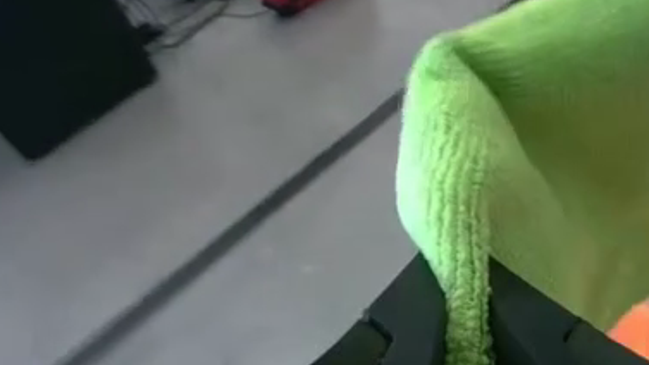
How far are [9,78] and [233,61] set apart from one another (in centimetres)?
76.6

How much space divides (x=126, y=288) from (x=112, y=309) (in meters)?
0.068

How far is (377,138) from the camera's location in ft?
5.825

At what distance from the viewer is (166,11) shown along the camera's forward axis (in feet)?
8.944

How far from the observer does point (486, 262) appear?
87 mm

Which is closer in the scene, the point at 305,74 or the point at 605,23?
the point at 605,23

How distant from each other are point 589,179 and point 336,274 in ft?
4.470

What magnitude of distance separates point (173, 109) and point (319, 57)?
1.941 feet

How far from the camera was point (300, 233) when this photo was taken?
1610mm

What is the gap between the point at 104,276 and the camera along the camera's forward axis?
5.700 ft

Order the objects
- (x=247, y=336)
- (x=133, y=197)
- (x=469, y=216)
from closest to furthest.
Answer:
(x=469, y=216), (x=247, y=336), (x=133, y=197)

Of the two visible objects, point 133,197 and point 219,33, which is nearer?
point 133,197

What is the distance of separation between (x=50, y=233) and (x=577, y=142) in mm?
2050

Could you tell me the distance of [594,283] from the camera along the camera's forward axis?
0.135m

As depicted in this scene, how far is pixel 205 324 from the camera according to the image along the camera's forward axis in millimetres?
1502

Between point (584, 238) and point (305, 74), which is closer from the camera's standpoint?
point (584, 238)

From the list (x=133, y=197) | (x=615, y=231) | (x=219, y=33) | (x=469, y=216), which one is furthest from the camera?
(x=219, y=33)

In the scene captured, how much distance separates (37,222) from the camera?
6.536ft

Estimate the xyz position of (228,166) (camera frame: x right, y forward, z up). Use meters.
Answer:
(-0.309, 1.907, 0.055)

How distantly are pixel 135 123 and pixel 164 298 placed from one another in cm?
87.0

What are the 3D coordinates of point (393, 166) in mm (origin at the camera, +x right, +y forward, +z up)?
(212, 1670, 49)

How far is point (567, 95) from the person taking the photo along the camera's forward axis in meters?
0.115

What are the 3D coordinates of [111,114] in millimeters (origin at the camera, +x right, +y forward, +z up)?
(-822, 2310, 267)
